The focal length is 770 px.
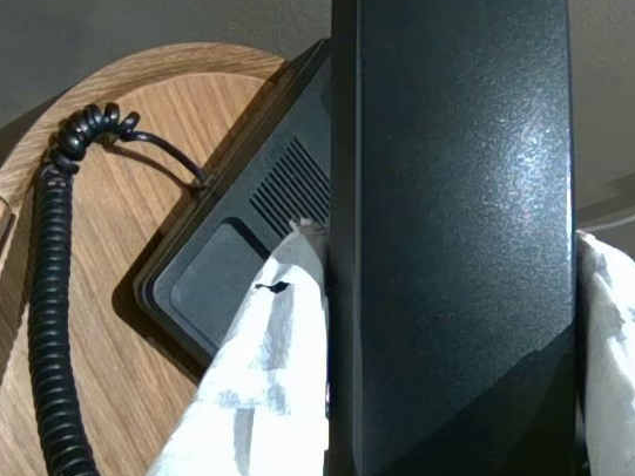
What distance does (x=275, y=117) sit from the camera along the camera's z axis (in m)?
0.435

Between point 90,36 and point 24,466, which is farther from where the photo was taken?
point 90,36

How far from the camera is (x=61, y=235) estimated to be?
35.2cm

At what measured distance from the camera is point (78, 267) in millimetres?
370

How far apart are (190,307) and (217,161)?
0.087 m

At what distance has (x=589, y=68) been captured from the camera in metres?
0.623

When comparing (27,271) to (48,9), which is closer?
(27,271)

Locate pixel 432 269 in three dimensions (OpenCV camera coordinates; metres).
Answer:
(0.015, 0.004, 0.100)

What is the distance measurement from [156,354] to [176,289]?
34 mm

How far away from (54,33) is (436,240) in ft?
1.921

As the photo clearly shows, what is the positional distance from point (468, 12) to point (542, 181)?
0.025 m

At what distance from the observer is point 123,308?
380 millimetres

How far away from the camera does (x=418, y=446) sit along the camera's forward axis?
9.7 centimetres

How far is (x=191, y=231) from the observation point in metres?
0.392

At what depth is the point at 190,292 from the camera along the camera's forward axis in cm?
39.1

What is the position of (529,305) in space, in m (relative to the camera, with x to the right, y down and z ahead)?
(0.028, 0.009, 0.100)
